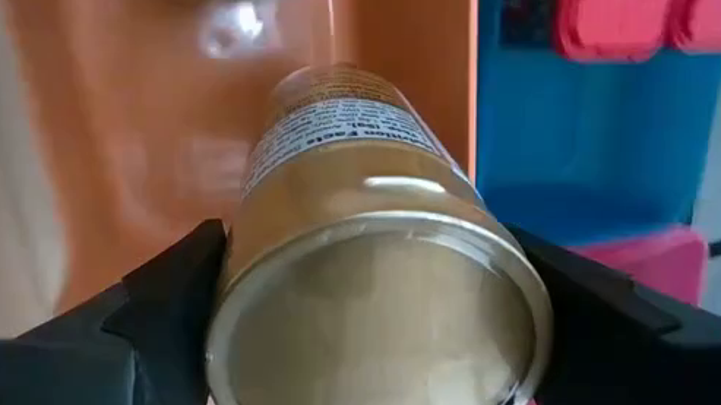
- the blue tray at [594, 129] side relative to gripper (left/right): right
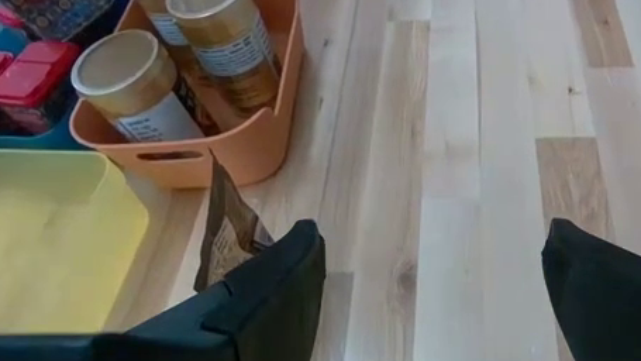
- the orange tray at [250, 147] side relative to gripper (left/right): left
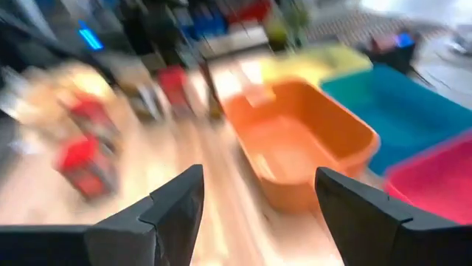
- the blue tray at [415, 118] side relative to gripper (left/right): right
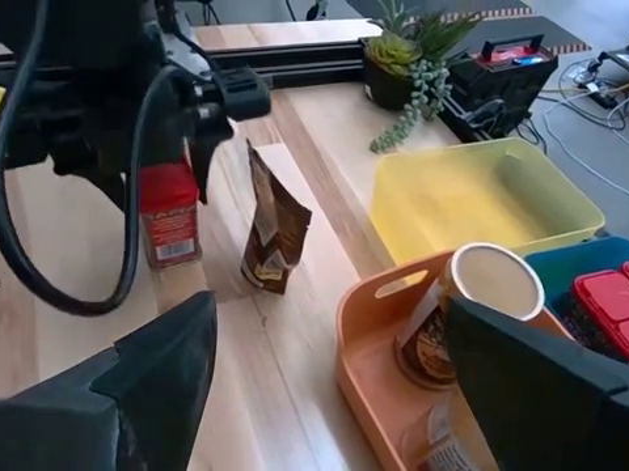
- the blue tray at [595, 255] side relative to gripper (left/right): right
